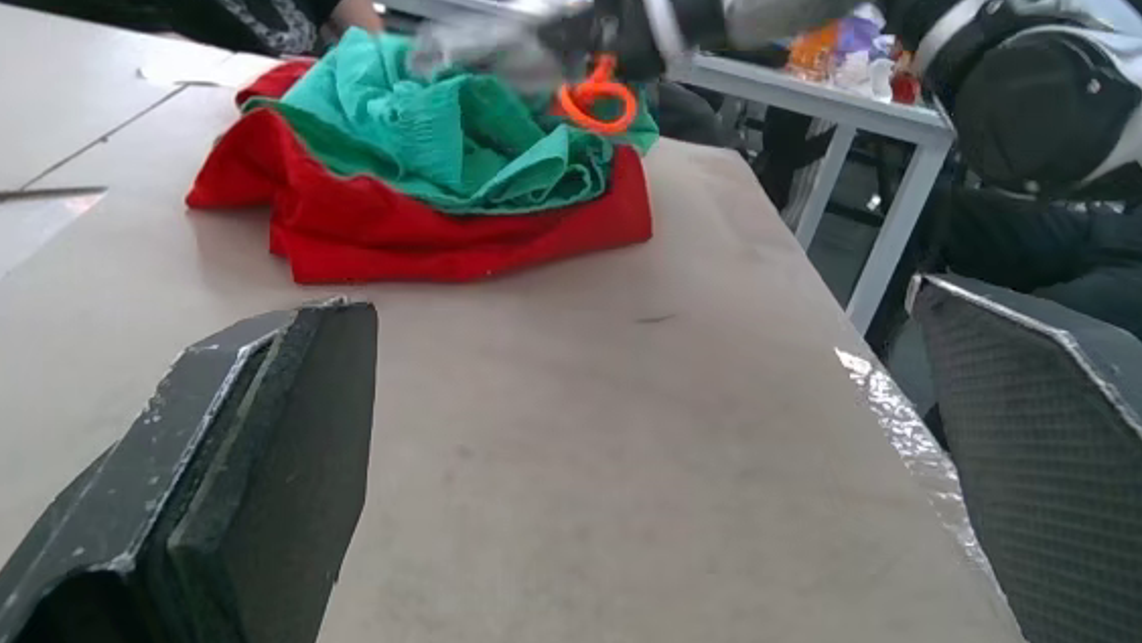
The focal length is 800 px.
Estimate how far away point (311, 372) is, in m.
0.07
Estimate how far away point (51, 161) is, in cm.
37.8
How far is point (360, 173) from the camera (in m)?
0.37
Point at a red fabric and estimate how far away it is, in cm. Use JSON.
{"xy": [343, 228], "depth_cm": 33.9}
